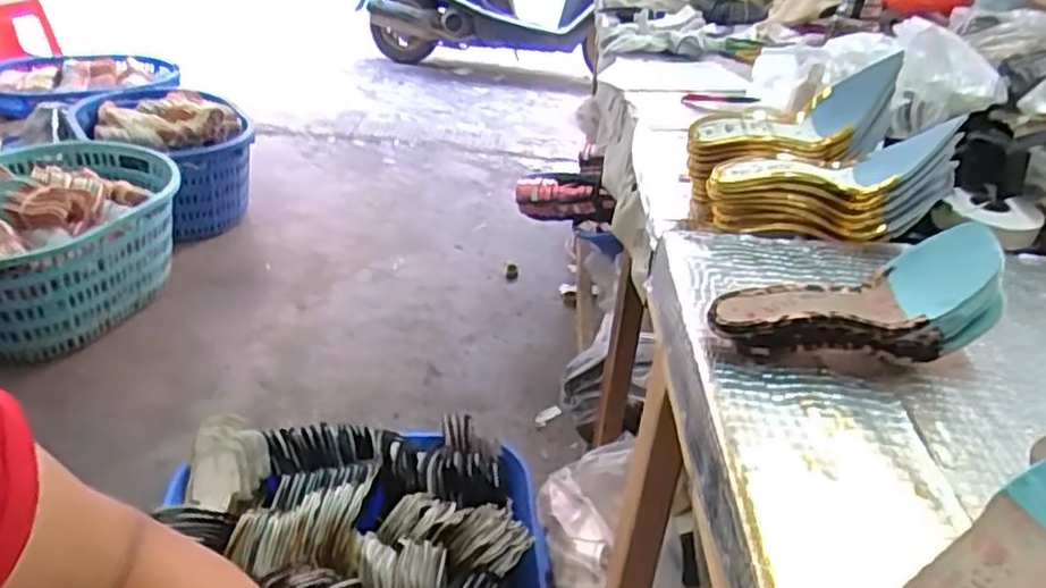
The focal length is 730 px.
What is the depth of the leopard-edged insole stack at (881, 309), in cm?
59.4
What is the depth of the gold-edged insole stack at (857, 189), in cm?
78.0
